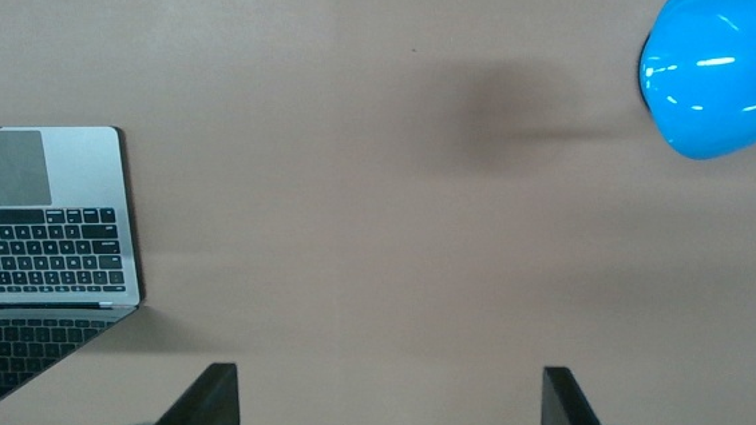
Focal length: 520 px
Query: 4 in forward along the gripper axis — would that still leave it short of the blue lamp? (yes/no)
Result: yes
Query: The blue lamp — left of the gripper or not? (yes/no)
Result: no
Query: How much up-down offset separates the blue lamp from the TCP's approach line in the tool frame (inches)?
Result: up by 4.6 in
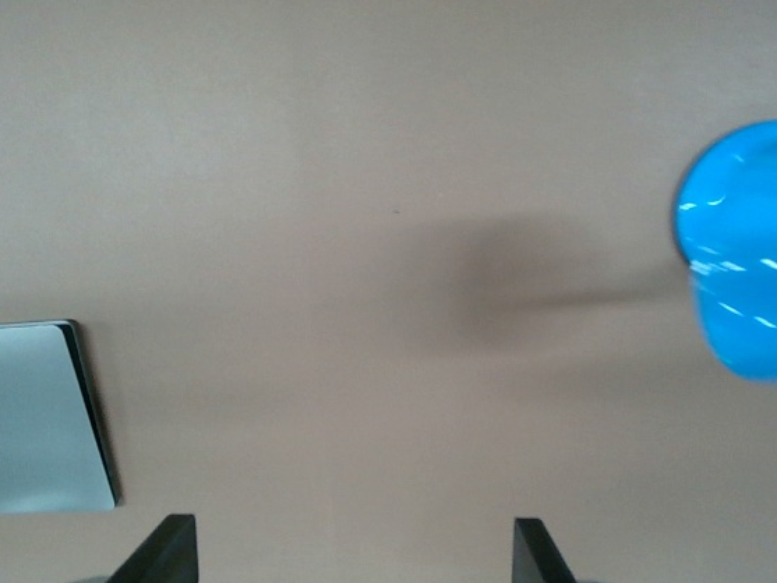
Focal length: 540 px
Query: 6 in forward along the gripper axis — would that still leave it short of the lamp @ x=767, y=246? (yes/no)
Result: no
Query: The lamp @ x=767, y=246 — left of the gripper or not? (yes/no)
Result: no
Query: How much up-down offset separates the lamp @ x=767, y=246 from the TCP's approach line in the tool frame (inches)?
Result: up by 3.5 in
